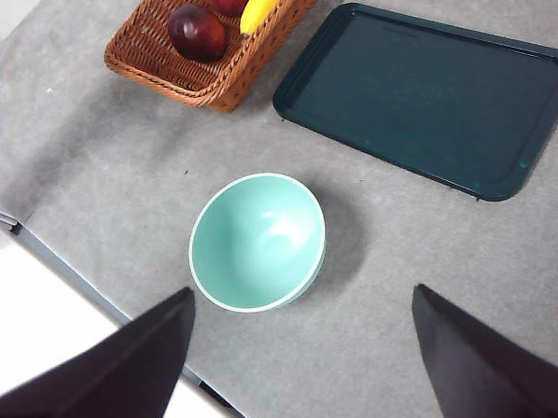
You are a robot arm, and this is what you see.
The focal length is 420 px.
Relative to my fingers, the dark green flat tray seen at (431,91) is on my right.
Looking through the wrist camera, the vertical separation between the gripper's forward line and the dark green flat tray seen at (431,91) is 2.0 centimeters up.
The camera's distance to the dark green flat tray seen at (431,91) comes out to 41.2 centimeters.
